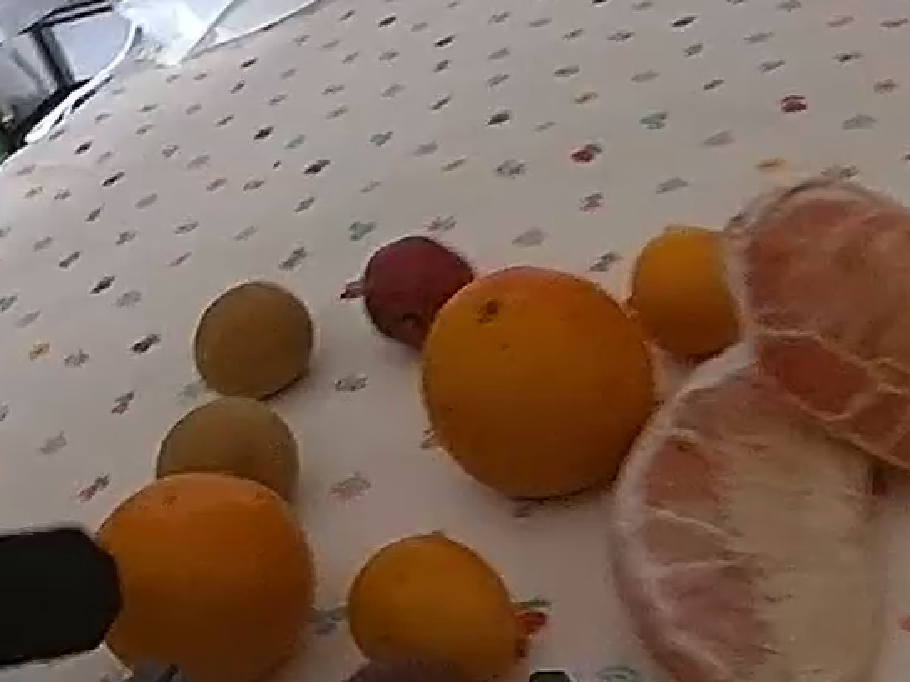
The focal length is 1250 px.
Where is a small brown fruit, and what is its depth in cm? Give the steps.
Position in the image: (253, 343)
Edges: (194, 340), (313, 340)
Apparent span = 313 − 194 = 119 px
Real span ≈ 2.6 cm
Distance = focal length × real span / apparent span = 1250 × 2.6 / 119 = 27.3 cm
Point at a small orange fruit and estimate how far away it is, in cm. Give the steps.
Position in the image: (542, 388)
Edges: (478, 481), (590, 283)
Apparent span = √((590 − 478)² + (481 − 283)²) = 227 px
Real span ≈ 3.9 cm
Distance = focal length × real span / apparent span = 1250 × 3.9 / 227 = 21.5 cm
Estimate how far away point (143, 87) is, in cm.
49.5
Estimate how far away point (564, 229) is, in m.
0.29
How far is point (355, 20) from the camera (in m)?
0.47
